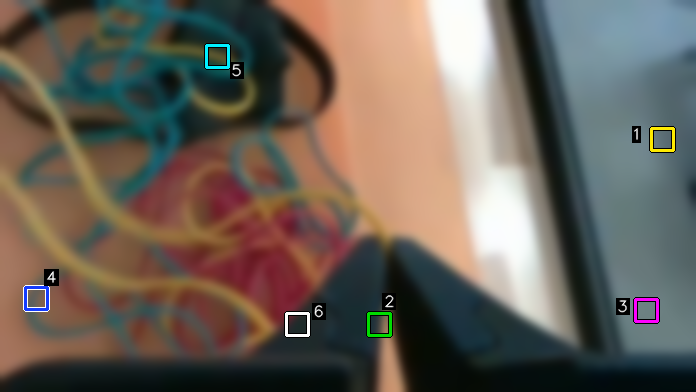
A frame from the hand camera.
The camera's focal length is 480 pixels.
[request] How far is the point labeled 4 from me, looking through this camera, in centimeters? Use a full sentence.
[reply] The point labeled 4 sits 17.1 cm from the camera.
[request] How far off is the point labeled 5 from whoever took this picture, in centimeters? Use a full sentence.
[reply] Relative to the camera, the point labeled 5 sits at a depth of 19.4 cm.
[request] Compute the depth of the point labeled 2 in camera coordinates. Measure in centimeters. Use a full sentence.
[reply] The camera depth at the point labeled 2 is 6.9 cm.
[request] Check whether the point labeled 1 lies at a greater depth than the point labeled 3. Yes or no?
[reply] Yes.
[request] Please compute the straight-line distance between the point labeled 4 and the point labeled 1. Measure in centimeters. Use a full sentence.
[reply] The 3D distance between the point labeled 4 and the point labeled 1 comes to 259.2 cm.
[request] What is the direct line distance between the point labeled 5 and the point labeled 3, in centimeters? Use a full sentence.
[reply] From the point labeled 5 to the point labeled 3 it is 213.6 cm.
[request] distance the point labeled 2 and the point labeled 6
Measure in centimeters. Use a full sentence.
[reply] The straight-line distance between the point labeled 2 and the point labeled 6 is 1.2 cm.
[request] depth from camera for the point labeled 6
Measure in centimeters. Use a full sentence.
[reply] In camera coordinates, the point labeled 6 has a depth of 6.7 cm.
